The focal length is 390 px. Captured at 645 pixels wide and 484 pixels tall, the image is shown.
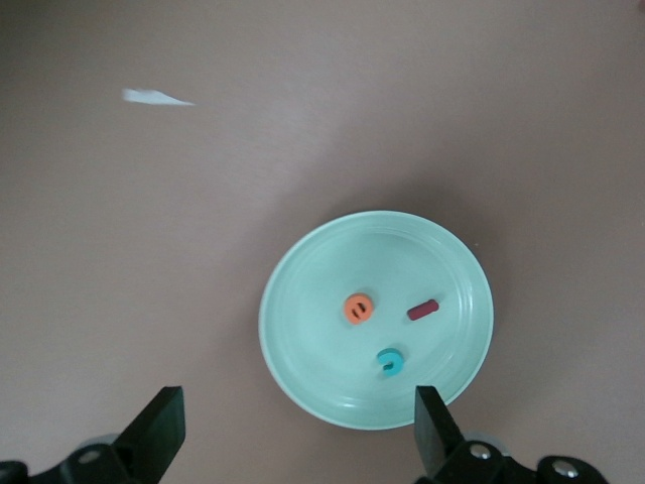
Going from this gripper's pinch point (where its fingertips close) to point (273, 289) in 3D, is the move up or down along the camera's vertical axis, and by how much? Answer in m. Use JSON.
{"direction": "up", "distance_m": 0.027}

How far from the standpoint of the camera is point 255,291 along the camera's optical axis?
1.136 ft

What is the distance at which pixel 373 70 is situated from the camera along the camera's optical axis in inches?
12.34

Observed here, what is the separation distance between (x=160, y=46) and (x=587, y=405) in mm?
499

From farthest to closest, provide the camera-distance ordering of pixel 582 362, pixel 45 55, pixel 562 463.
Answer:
pixel 582 362 → pixel 45 55 → pixel 562 463

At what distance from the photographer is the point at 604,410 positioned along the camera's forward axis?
0.376 metres

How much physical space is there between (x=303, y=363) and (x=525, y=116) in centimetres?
28.3

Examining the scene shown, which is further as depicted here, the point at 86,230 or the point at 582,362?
the point at 582,362

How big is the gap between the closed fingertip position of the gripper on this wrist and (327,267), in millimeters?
178

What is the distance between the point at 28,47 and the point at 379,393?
40.7 centimetres

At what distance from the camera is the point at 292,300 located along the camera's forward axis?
1.110 feet

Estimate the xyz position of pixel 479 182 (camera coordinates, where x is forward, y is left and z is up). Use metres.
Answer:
(0.333, -0.131, 0.055)

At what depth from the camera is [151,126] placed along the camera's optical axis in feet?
1.040

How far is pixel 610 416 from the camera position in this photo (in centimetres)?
37.7

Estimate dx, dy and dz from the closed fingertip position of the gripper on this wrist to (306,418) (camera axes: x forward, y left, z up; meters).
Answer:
(0.207, 0.008, -0.102)

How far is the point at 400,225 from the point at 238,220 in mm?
136

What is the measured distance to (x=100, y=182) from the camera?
0.324 m

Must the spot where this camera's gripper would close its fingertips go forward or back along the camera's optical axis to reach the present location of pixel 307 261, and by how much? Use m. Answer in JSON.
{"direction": "forward", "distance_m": 0.166}

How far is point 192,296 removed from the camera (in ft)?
1.134

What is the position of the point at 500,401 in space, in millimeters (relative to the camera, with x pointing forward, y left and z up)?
(372, -168, -149)

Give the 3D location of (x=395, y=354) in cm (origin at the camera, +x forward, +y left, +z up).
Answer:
(34.7, -6.2, -9.6)

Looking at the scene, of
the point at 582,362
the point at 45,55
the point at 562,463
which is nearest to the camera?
the point at 562,463

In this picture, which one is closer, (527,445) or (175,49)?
(175,49)

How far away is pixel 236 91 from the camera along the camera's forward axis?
0.314 metres

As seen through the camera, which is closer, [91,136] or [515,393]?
[91,136]

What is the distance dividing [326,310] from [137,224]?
0.583ft

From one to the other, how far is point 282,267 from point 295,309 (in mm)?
45
